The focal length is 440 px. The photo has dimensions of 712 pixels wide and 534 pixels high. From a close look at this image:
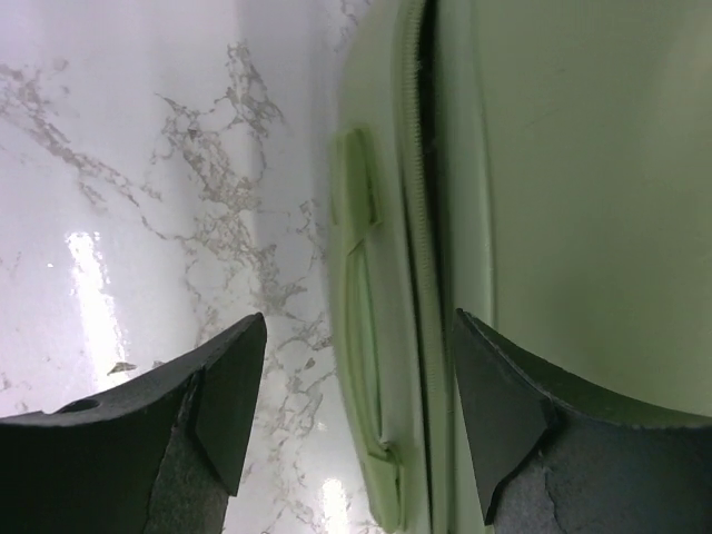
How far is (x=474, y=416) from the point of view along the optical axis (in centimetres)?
12.1

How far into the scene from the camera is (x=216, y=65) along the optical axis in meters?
0.237

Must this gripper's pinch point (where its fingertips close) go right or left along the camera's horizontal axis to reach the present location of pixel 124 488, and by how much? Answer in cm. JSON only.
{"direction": "left", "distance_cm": 3.3}

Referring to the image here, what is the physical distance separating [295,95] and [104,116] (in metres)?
0.102

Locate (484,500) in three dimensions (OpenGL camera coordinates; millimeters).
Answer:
(32, -60, -112)

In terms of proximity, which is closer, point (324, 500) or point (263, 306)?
point (263, 306)

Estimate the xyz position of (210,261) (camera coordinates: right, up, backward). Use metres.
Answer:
(-0.089, 0.004, -0.255)

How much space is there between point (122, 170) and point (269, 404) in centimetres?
16.7

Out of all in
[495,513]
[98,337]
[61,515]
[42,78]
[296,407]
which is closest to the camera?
[61,515]

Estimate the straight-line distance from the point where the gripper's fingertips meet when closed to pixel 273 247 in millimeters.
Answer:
134

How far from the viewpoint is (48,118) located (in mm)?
212

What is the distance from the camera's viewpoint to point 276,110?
0.832 ft

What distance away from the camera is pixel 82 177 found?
22.2 centimetres

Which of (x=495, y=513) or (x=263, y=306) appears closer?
(x=495, y=513)

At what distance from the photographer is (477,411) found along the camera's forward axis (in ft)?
0.388

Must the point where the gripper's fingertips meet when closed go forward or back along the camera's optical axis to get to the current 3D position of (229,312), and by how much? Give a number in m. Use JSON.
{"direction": "forward", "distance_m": 0.116}

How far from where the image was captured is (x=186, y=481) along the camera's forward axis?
0.275 feet

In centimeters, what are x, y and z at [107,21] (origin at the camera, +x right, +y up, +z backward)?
(-12.6, 12.2, -21.4)

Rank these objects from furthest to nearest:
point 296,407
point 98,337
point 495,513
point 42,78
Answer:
point 296,407
point 98,337
point 42,78
point 495,513

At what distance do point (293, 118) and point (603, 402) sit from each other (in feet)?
0.754

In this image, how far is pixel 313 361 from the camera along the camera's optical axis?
0.964 ft

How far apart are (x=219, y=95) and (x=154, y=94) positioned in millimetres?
33

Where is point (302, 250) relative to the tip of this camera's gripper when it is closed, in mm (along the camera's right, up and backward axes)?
(-36, 30, -127)

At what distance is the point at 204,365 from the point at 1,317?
0.193 meters

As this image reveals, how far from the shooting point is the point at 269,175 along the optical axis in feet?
0.851

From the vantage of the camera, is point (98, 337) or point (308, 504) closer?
point (98, 337)

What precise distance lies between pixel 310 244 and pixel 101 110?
5.22 inches
